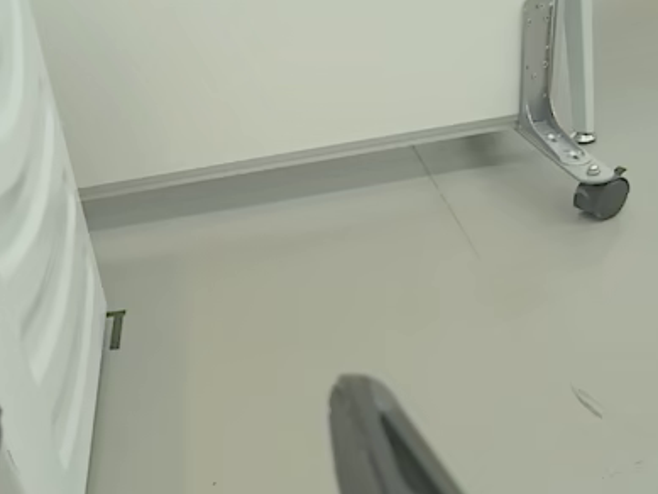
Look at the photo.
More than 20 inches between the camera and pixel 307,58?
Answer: yes
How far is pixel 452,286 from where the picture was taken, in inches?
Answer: about 38.8 inches
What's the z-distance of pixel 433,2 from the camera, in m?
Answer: about 1.100 metres
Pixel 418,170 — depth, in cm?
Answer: about 124.3 centimetres
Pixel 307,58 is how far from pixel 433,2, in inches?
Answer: about 6.5 inches
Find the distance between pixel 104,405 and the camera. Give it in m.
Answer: about 0.843 metres
